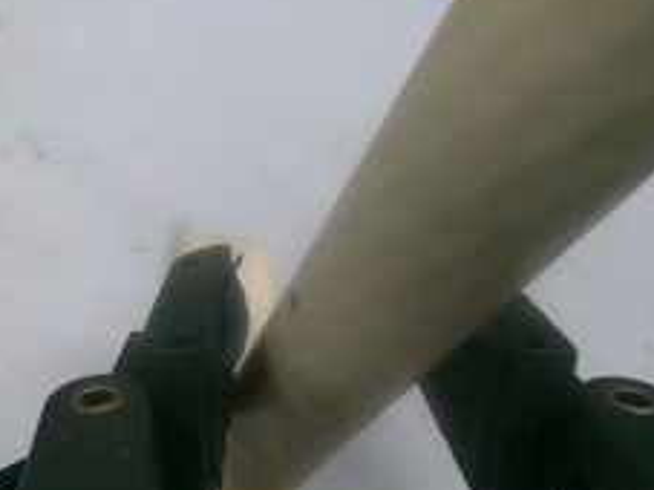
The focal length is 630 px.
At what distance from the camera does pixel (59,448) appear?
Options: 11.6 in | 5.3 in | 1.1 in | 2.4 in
2.4 in
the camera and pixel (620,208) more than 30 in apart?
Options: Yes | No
No
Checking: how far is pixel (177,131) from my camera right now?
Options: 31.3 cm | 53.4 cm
31.3 cm
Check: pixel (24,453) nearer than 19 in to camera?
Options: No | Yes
Yes
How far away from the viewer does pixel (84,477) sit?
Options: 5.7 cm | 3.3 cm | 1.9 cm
5.7 cm
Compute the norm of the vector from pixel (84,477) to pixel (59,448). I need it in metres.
0.006 m
